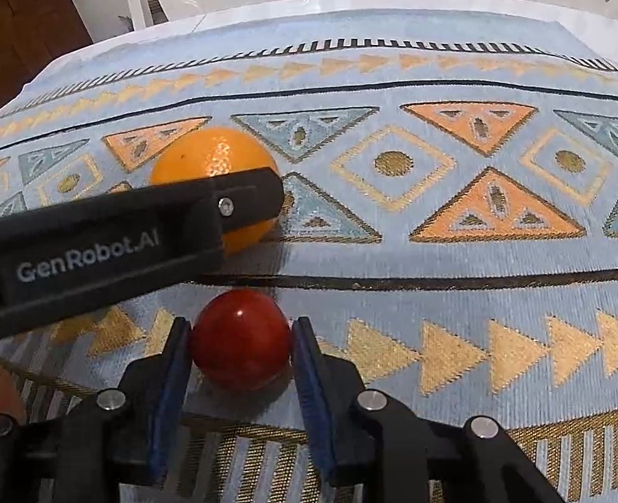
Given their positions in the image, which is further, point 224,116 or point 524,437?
point 224,116

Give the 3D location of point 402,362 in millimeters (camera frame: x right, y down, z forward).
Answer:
(34, 39, 129)

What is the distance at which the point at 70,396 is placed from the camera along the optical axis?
0.424 feet

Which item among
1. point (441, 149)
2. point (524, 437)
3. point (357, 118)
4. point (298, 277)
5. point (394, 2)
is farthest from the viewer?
point (394, 2)

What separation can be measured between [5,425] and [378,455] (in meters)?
0.08

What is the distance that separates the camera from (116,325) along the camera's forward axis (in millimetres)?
149

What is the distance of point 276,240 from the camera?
0.540 feet

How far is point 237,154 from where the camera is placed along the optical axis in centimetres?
14.3

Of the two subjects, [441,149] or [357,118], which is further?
[357,118]

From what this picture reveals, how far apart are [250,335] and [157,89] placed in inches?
9.03

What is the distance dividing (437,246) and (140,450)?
132mm

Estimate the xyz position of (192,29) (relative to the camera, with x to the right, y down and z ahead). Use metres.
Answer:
(-0.125, -0.258, 0.373)

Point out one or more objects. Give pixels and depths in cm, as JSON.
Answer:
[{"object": "red fruit", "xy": [242, 346], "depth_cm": 10.6}]

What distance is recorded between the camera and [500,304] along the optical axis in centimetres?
13.5

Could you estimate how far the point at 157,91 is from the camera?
0.25 metres

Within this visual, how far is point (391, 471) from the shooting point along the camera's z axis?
62 mm

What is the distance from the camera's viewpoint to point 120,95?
26.1 cm

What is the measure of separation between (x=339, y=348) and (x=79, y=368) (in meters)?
0.11
